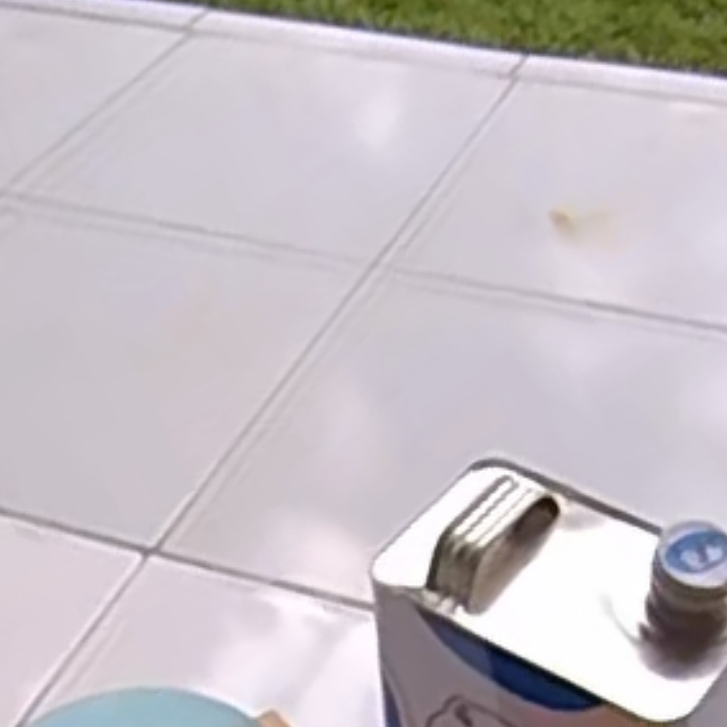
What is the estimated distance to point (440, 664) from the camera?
685 mm

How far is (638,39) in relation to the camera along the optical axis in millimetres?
2133

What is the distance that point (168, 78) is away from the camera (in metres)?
1.697

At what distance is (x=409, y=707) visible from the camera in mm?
724

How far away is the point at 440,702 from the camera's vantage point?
70.2 centimetres

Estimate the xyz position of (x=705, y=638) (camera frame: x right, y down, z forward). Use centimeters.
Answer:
(14.9, 12.0, 65.2)

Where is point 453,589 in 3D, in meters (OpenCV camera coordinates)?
(0.041, 0.103, 0.681)

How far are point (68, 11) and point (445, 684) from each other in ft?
3.844

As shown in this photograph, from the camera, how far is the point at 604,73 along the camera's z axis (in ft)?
5.156

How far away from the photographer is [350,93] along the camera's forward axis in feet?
5.436

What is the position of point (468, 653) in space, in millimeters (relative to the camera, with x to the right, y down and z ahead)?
(47, 130, 670)

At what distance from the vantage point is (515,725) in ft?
2.213

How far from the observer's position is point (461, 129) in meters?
1.629

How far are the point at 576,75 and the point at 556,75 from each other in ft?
0.090
